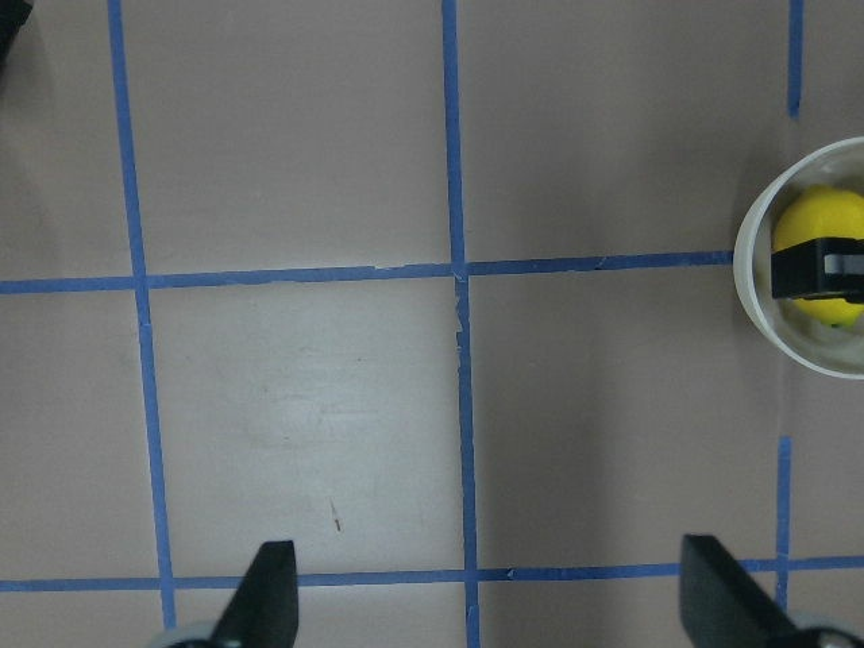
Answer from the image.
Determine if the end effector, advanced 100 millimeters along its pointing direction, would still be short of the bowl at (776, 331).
yes
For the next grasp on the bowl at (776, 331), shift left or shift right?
right
